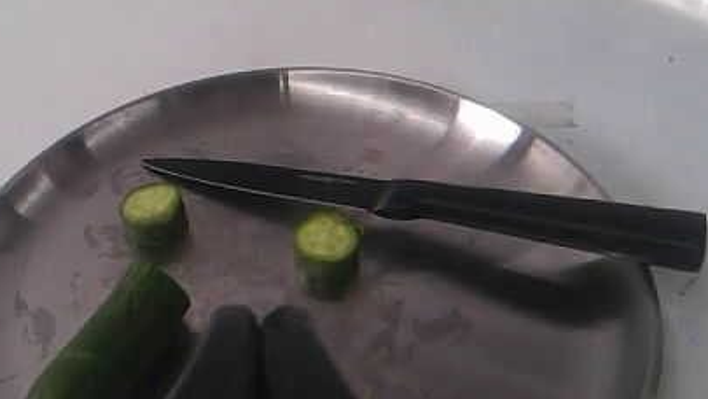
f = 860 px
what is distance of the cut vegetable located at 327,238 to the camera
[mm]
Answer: 331mm
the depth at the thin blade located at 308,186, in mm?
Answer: 364mm
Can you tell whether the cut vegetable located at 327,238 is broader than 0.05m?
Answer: No
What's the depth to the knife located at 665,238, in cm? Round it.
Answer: 30cm
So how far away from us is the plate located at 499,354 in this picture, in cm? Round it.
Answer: 30cm
